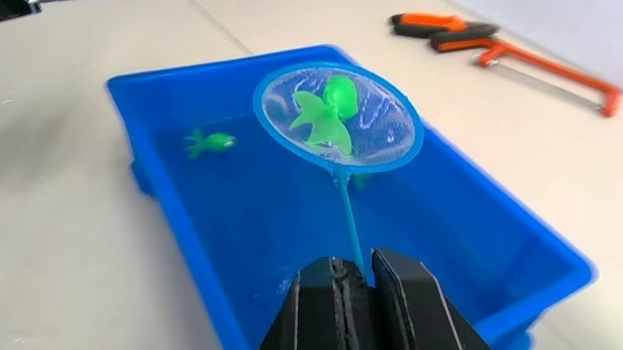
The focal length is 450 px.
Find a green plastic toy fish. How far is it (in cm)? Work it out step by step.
Pixel: (326, 113)
Edge pixels: (301, 107), (352, 116)
Size in pixels = sqrt((352 - 301)^2 + (116 - 107)^2) = 52 px
Physical size: about 2.3 cm
Depth = focal length * physical size / size in pixels = 450 * 2.3 / 52 = 19.9 cm
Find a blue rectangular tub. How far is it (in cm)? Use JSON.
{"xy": [496, 269], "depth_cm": 29.1}
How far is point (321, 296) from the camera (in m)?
0.07
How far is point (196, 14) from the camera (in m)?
0.63
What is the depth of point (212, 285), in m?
0.22
